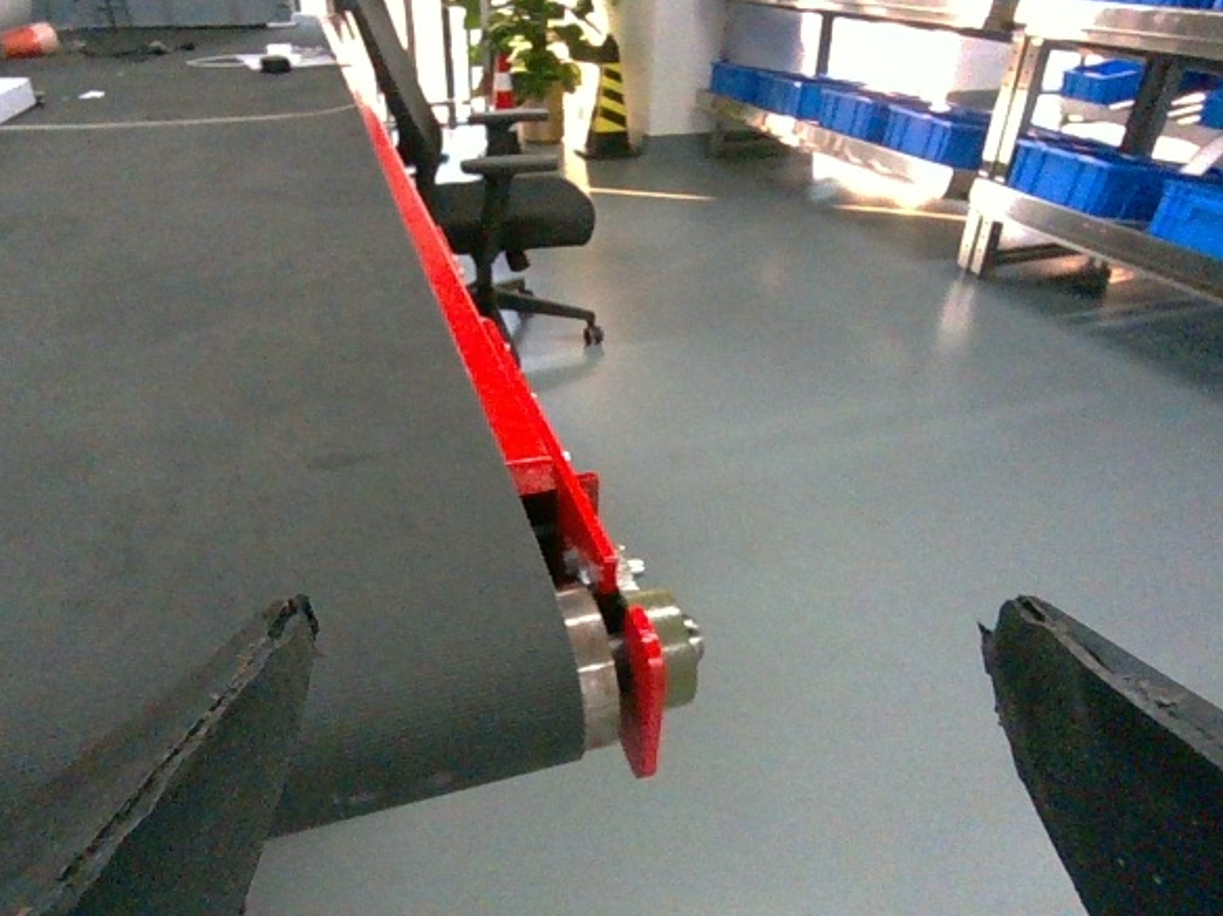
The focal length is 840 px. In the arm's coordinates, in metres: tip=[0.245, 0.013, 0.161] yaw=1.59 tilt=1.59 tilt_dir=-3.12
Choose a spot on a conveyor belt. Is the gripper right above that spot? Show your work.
Conveyor belt: pixel (630, 676)
Spot straight below the gripper: below the picture
Offset right in the picture ≈ 0.017 m
Offset up in the picture ≈ 0.233 m
Picture right, in the arm's axes = (cos(yaw), sin(yaw)) = (cos(1.59), sin(1.59)) = (-0.019, 1.000)
Picture up, in the arm's axes = (-sin(yaw), cos(yaw)) = (-1.000, -0.019)
Move = offset right × picture right + offset up × picture up = 0.017 × (-0.019, 1.000) + 0.233 × (-1.000, -0.019) = (-0.233, 0.013) m
New position = tip + move = (0.245, 0.013) + (-0.233, 0.013) = (0.012, 0.026) m
Distance to move = √((-0.233)² + 0.013²) = 0.233 m
Lined up (within 0.02 m)? 0.233 ≥ 0.02, so no
